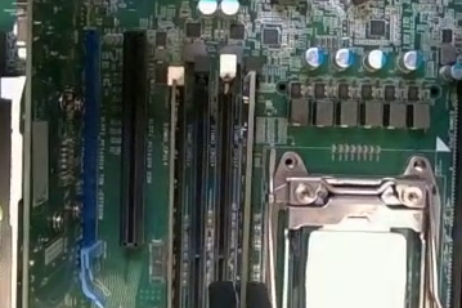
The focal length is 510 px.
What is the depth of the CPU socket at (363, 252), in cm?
21.8
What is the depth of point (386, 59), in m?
0.218
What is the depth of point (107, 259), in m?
0.220
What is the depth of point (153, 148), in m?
0.219
